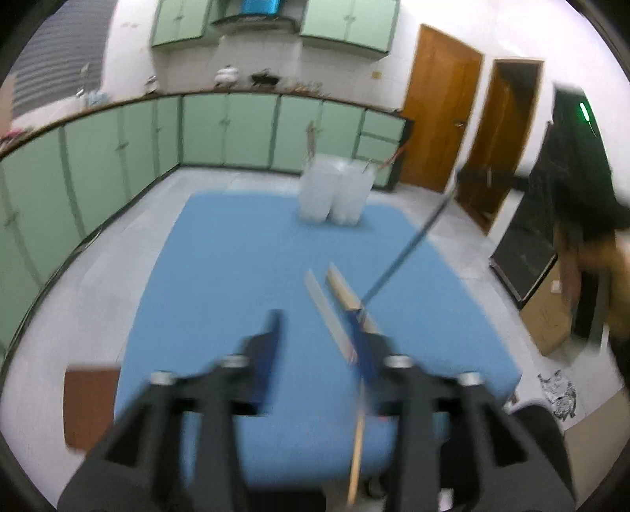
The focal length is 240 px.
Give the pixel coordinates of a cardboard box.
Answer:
[547,319]

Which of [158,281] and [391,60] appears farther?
[391,60]

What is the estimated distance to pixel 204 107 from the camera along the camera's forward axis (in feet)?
5.585

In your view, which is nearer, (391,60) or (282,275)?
(282,275)

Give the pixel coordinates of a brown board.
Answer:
(92, 405)

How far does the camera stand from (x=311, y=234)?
0.473 meters

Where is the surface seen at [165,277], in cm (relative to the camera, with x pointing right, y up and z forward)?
(-23.1, -2.9, 31.7)

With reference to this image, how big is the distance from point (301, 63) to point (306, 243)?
2450 millimetres

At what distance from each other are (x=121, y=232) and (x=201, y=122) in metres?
1.283

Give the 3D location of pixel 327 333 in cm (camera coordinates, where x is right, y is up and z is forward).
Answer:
(1.3, -9.6, 29.9)

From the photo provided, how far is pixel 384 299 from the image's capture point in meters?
0.364

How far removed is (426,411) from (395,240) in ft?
1.601

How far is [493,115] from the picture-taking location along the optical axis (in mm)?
1935

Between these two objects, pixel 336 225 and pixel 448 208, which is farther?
pixel 448 208

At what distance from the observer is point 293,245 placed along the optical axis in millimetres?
435

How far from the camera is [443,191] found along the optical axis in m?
2.795

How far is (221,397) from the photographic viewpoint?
6.3cm

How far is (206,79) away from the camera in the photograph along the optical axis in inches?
75.35

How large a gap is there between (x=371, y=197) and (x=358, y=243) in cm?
173.5
